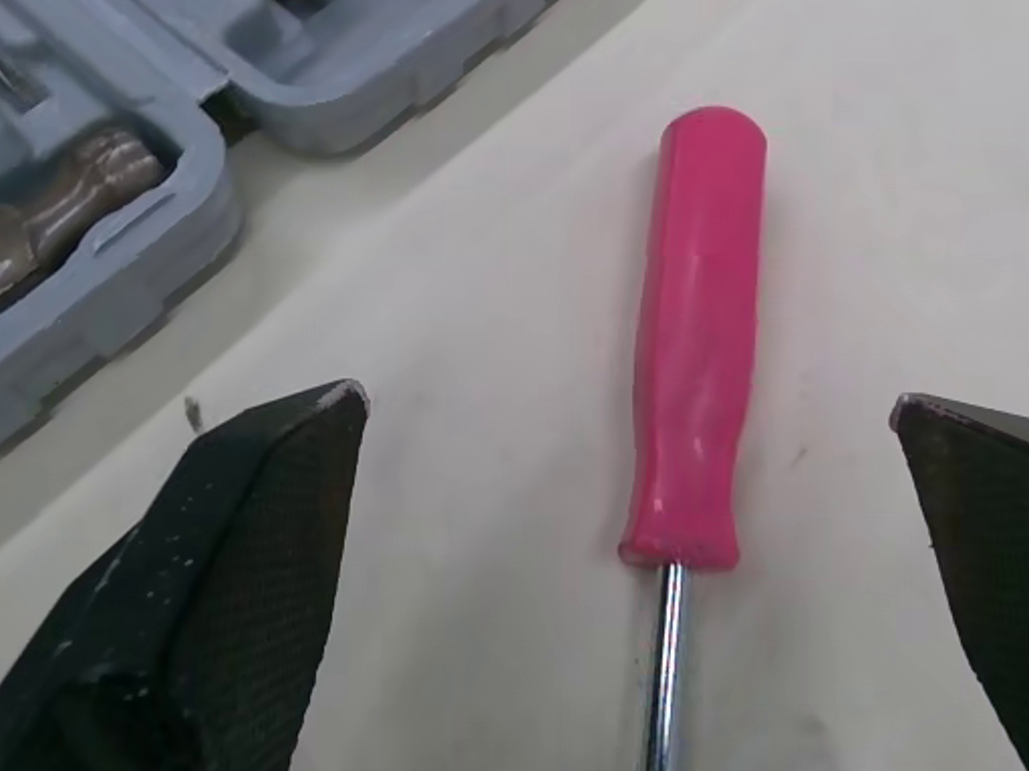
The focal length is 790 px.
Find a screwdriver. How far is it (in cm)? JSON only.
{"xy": [697, 331], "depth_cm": 13.5}
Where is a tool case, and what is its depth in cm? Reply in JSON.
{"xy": [137, 31], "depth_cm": 14.6}
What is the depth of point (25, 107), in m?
0.147
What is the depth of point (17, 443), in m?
0.135
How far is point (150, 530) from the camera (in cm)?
6.3
